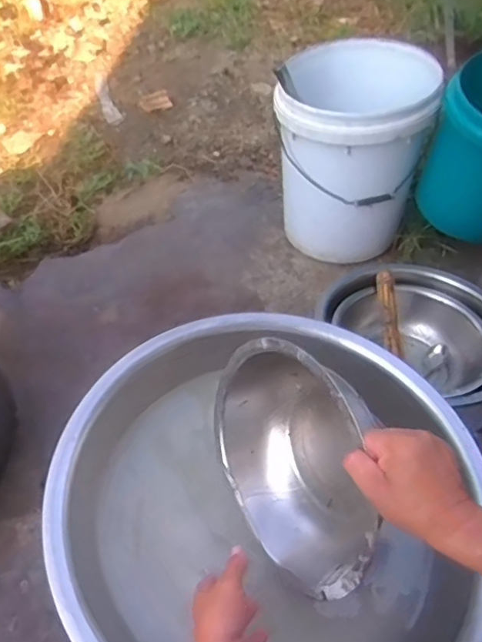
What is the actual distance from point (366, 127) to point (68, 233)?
28.76 inches

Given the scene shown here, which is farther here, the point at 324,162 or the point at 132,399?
the point at 324,162

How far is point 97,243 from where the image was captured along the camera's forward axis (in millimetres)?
1311

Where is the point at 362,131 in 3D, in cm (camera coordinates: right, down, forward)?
(21.3, -33.6, 96.3)

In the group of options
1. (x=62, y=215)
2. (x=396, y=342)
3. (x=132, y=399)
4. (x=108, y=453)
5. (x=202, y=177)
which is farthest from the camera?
(x=202, y=177)

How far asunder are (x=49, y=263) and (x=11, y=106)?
2.403 ft

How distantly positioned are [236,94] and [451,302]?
3.425 feet

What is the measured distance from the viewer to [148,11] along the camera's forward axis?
78.83 inches

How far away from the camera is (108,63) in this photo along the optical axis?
179.3 cm

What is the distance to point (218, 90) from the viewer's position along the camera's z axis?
1.708 metres

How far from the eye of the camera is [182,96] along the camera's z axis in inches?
65.23

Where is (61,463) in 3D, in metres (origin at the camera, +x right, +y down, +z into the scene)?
(-0.211, 0.168, 0.598)

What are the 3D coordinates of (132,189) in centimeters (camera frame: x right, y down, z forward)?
(-29.1, -34.8, 138.6)

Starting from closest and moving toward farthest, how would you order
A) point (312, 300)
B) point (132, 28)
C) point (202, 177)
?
point (312, 300) < point (202, 177) < point (132, 28)

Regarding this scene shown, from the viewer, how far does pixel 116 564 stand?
624 mm

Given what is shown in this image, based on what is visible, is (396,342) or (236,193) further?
(236,193)

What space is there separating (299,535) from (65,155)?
1219 millimetres

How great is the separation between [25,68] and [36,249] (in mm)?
891

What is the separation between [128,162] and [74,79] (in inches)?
20.20

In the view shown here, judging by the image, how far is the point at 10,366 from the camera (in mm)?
983

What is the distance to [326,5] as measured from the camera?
215.9cm

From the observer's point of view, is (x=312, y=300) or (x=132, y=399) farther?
(x=312, y=300)

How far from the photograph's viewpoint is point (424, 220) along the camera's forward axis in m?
1.177
